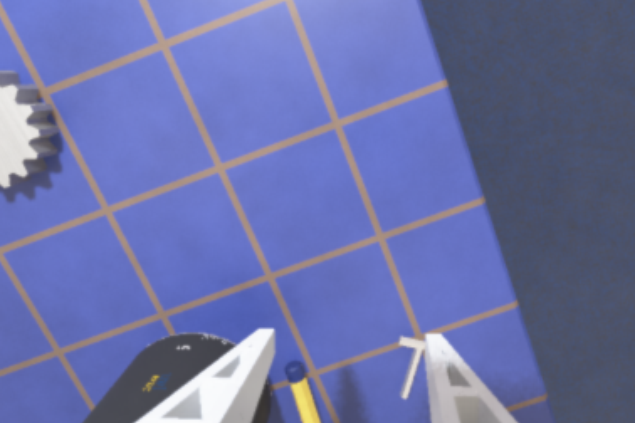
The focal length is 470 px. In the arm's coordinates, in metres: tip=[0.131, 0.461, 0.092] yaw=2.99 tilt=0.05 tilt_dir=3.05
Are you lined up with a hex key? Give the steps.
Hex key: at (412, 363)
Where the gripper would land: (354, 247)
Gap right in the picture ≈ 0.030 m
Gap up in the picture ≈ -0.060 m
Picture right, in the arm's axes = (cos(yaw), sin(yaw)) = (cos(2.99), sin(2.99)) = (-0.989, 0.151)
Picture up, in the arm's axes = (-sin(yaw), cos(yaw)) = (-0.151, -0.989)
Move = gap right × picture right + gap up × picture up = 0.030 × (-0.989, 0.151) + (-0.060) × (-0.151, -0.989) = (-0.021, 0.064) m
New position = tip + move = (0.131, 0.461) + (-0.021, 0.064) = (0.110, 0.525) m
Distance to move = √((-0.021)² + 0.064²) = 0.067 m
Lined up (within 0.02 m)? 0.067 ≥ 0.02, so no
